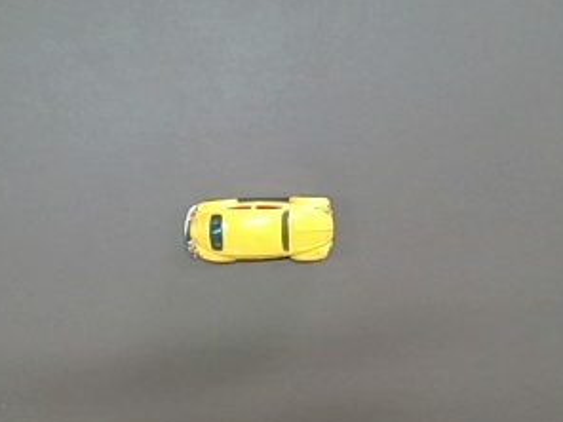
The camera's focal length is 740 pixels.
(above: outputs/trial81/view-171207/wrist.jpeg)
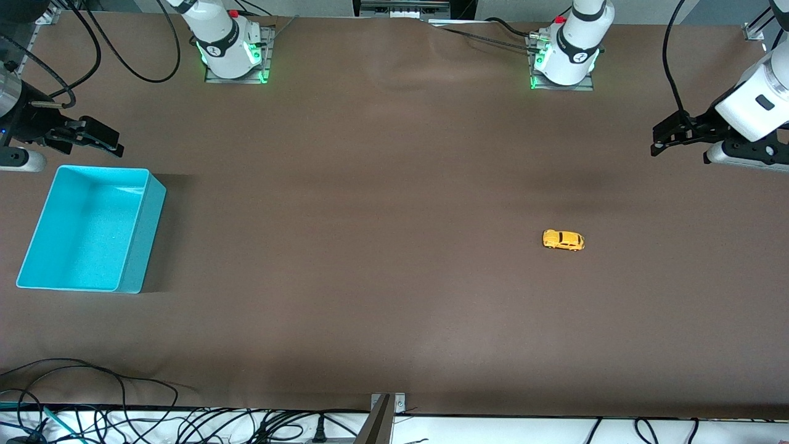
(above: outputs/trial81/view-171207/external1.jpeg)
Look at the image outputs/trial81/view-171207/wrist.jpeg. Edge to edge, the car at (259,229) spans 4 centimetres.
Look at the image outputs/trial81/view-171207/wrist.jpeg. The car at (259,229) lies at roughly 53 centimetres from the camera.
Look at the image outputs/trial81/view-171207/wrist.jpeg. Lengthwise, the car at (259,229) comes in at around 11 centimetres.
